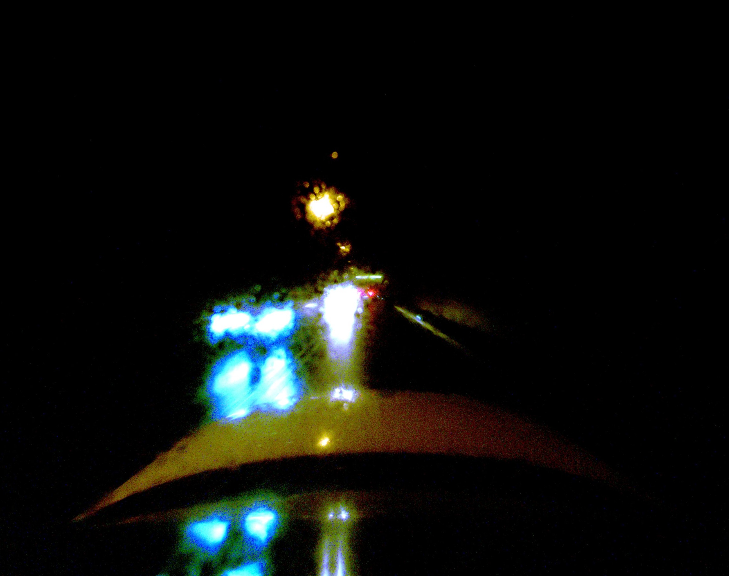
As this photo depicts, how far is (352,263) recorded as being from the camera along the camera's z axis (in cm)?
7672

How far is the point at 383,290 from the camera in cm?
7714

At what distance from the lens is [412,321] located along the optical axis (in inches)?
483

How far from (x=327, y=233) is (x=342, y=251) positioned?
7.03m

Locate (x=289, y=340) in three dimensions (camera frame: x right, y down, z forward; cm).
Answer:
(-287, 193, 980)

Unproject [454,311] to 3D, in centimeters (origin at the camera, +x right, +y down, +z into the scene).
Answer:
(347, 102, 1116)

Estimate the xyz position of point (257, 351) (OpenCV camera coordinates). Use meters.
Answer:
(-3.91, 2.24, 9.49)

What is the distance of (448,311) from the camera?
12.2m

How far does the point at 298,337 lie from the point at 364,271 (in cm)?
6739

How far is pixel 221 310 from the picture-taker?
12.3 metres

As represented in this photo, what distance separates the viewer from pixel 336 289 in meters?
35.4

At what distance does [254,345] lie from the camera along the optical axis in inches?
374

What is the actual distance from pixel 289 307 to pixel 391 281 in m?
67.7

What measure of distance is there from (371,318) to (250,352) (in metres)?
68.2

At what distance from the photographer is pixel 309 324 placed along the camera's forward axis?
33.4 ft

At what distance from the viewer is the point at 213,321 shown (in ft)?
37.9
